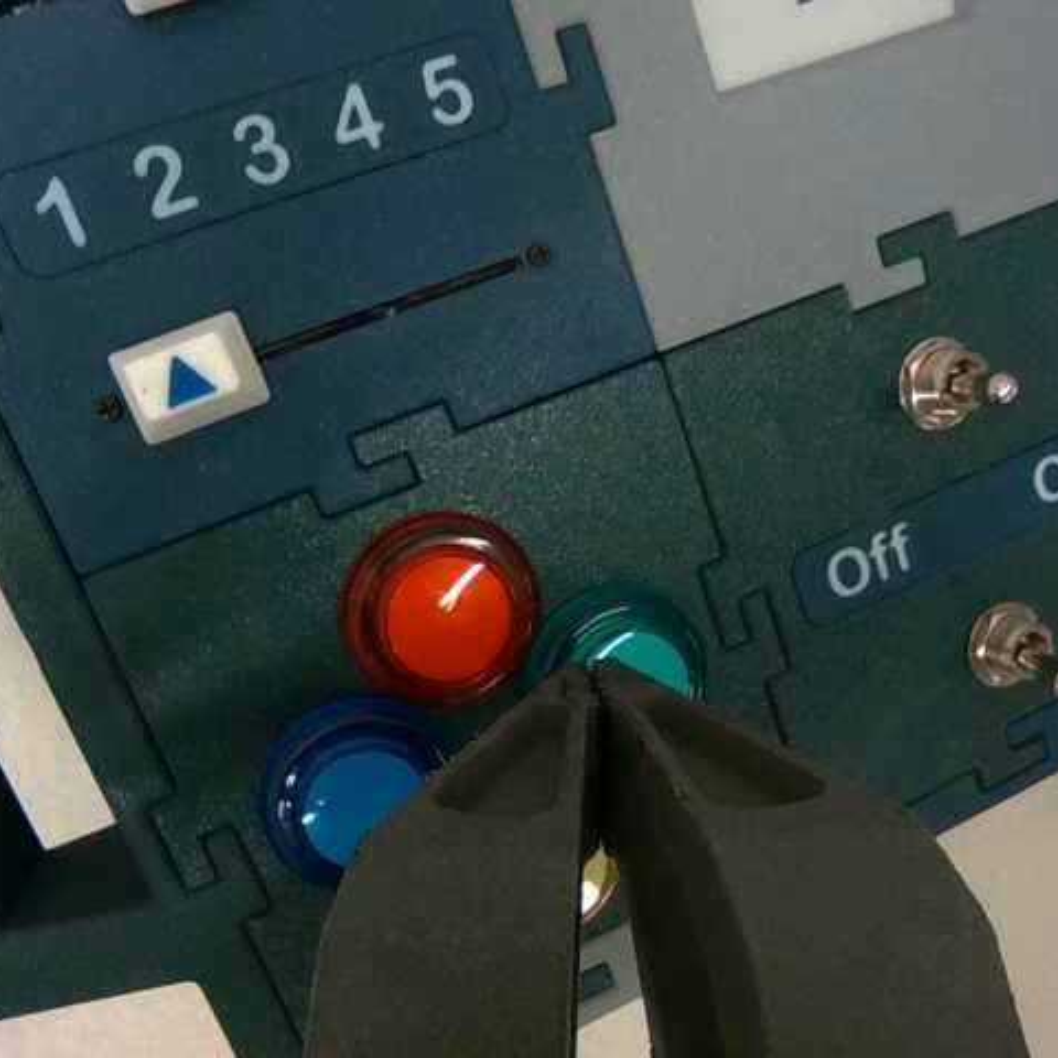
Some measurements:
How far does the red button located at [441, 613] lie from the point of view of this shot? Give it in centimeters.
14.9 centimeters.

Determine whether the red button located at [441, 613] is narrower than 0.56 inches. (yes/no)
No.

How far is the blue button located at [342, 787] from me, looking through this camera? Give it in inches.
5.9 inches.

